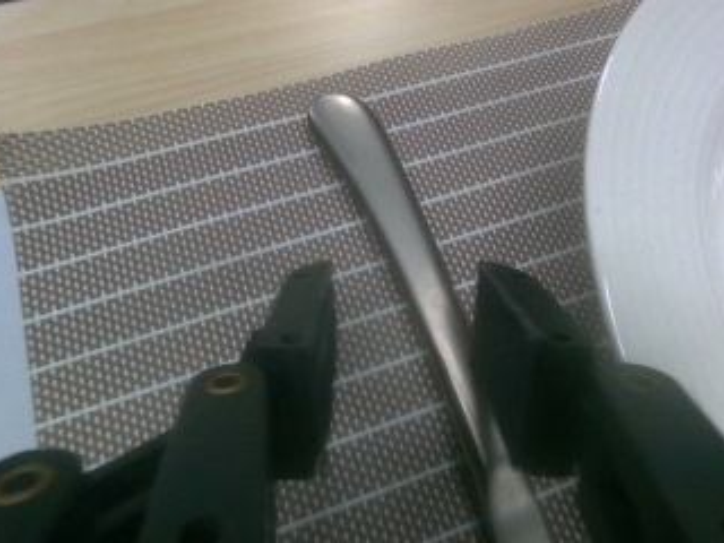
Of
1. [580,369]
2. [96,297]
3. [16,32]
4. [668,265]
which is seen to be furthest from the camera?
[16,32]

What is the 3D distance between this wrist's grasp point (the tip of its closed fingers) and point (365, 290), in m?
0.012

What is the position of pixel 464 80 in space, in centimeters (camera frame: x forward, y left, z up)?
(14.7, -3.1, 5.7)

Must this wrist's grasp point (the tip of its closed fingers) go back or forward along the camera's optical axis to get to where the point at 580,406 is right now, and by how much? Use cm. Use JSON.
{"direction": "back", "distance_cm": 4.3}

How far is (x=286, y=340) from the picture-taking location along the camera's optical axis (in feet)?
0.247

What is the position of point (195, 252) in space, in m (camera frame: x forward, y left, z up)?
(0.124, 0.042, 0.005)

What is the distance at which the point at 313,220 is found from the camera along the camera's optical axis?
5.07 inches

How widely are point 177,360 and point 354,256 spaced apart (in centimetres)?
4.9

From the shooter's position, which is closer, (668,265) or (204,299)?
(668,265)

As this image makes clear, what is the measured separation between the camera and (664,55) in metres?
0.112

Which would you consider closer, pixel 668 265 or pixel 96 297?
pixel 668 265

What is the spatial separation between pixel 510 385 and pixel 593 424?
0.049 feet

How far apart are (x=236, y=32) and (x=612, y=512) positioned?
0.588 ft

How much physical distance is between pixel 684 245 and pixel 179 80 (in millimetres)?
157

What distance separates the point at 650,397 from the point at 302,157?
0.102 m

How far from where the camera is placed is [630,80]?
0.352ft

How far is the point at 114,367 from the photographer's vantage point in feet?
0.370

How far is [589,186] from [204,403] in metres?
0.080

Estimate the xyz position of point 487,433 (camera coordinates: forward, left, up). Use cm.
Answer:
(9.9, -2.5, -3.2)

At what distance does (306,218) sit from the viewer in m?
0.129

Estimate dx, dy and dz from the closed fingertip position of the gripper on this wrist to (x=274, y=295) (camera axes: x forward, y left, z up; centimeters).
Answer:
(0.7, 3.0, 0.2)

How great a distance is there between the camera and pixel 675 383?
66 millimetres

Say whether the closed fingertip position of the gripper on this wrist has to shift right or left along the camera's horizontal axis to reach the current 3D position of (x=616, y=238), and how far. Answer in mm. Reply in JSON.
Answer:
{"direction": "right", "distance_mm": 40}

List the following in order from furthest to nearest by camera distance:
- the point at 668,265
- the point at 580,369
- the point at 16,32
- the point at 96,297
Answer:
the point at 16,32, the point at 96,297, the point at 668,265, the point at 580,369

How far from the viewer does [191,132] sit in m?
0.137

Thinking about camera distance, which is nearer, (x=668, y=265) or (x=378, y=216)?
(x=668, y=265)

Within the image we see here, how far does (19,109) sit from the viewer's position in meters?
0.162
